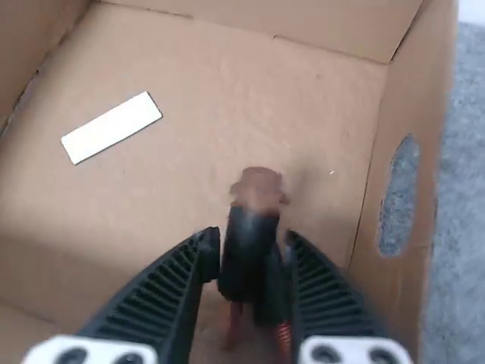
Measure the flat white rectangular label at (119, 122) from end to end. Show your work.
Real size ≈ 5.2 cm
Edge pixels: (67, 152), (154, 103)
Size in the image = √((154 − 67)² + (152 − 103)²) = 100 px
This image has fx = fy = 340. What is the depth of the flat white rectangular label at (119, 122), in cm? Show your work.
Depth = focal length × real size ÷ size in the image = 340 × 5.2 ÷ 100 = 17.7 cm
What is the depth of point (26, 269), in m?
0.16
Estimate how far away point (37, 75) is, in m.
0.19
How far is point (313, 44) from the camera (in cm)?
20.0
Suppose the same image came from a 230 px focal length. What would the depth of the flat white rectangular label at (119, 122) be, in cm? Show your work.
Depth = focal length × real size ÷ size in the image = 230 × 5.2 ÷ 100 = 12.0 cm
